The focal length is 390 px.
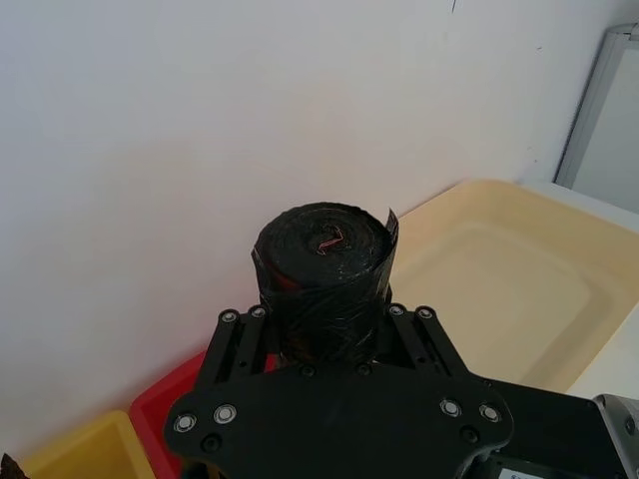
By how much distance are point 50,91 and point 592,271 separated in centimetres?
64.7

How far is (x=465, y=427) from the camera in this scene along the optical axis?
0.096 m

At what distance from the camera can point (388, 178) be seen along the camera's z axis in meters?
0.496

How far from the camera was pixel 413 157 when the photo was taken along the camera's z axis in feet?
1.687

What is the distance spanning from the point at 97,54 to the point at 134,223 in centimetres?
11.4

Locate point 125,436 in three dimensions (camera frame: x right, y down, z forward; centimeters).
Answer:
(-16.2, 16.4, 32.6)

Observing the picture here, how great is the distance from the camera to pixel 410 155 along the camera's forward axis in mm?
506

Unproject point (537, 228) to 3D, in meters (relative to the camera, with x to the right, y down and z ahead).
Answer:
(0.327, -0.020, 0.582)

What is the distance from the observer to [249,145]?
0.331 meters

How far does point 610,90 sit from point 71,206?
95.7 centimetres

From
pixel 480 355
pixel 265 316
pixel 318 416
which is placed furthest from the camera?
pixel 480 355

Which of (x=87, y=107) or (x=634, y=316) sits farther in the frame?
(x=634, y=316)

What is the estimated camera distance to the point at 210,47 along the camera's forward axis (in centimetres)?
27.1

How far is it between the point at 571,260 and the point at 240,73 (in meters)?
0.530

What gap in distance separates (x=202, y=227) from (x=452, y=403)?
0.893ft

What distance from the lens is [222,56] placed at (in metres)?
0.281

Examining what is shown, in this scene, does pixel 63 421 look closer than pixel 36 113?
No

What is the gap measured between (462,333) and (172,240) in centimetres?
36.1

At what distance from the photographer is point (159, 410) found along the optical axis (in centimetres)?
35.8

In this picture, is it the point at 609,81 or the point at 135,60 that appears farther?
the point at 609,81

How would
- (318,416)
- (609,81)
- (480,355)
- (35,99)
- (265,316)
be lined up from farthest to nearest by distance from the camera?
1. (609,81)
2. (480,355)
3. (35,99)
4. (265,316)
5. (318,416)

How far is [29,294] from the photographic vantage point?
25.7 cm

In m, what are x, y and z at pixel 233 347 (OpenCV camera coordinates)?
(-0.030, 0.038, 0.140)
